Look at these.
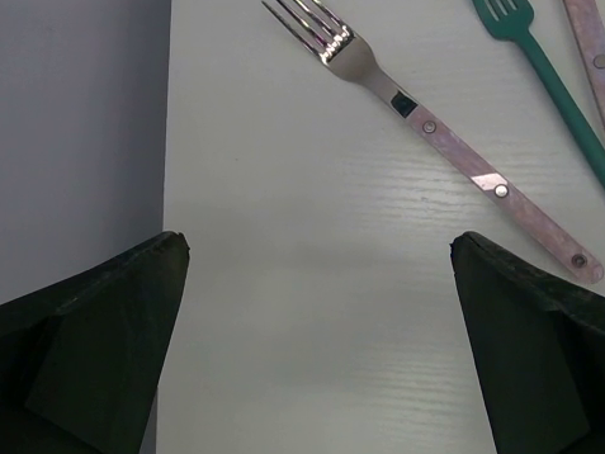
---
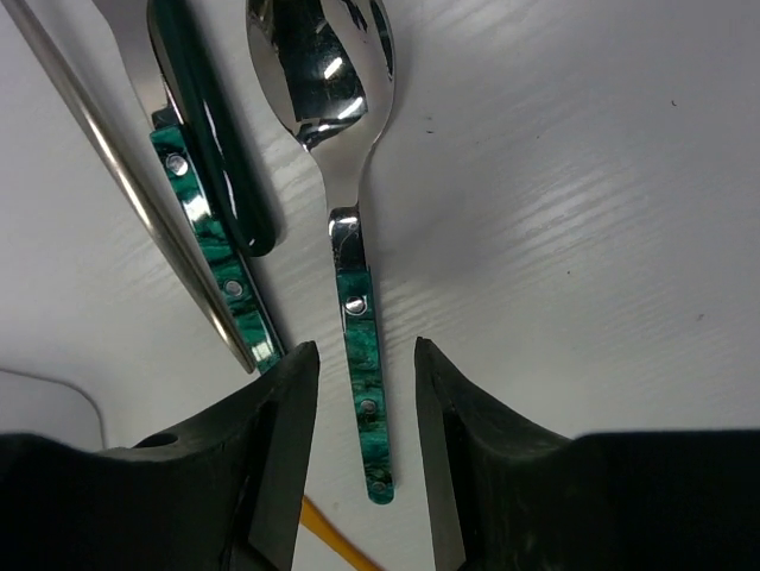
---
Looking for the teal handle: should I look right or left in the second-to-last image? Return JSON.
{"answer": "right"}
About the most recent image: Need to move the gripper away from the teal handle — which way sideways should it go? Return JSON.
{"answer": "right"}
